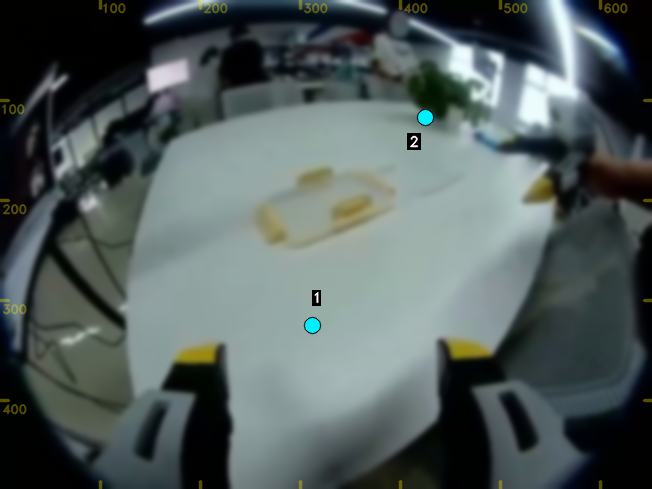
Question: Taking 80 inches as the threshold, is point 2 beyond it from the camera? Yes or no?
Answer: no

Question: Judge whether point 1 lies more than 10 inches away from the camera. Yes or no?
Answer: no

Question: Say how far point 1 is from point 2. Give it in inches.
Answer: 43.8 inches

